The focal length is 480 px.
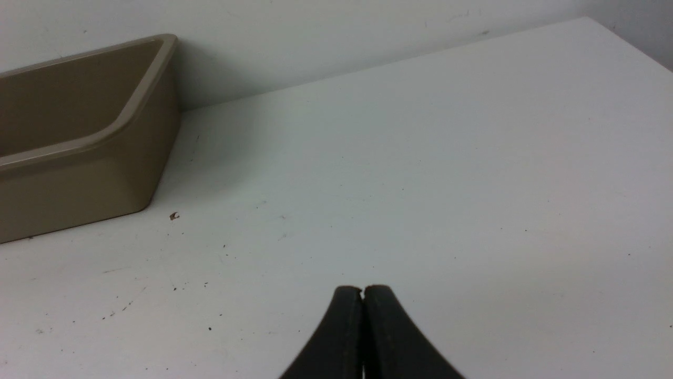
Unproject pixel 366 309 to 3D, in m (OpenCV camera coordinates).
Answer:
(0.004, 0.024, 0.101)

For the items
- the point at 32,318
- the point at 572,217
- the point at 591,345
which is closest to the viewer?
the point at 591,345

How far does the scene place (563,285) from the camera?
278 mm

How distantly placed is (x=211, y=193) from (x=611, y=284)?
31.8 cm

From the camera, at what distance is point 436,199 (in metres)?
0.359

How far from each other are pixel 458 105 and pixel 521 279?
21.5 centimetres

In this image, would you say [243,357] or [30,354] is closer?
[243,357]

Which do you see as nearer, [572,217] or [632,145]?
[572,217]

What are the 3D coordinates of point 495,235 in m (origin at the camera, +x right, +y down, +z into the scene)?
(0.099, 0.025, 0.320)

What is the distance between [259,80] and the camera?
0.567 meters

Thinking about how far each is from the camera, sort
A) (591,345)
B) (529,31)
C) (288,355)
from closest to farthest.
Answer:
(591,345) → (288,355) → (529,31)

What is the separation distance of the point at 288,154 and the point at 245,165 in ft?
0.141

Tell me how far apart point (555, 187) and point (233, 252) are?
0.241 m

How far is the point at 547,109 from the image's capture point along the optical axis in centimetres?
41.8

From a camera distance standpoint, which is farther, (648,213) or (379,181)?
(379,181)

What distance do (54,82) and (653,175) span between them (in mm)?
569

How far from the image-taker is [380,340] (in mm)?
89

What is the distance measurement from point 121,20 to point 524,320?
488 mm

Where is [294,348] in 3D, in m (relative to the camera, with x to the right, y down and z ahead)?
(-0.031, 0.089, 0.284)

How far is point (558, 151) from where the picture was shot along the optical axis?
0.371 meters

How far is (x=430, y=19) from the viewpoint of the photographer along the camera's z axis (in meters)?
0.539

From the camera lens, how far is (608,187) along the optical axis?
33.1cm

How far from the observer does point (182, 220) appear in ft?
1.333
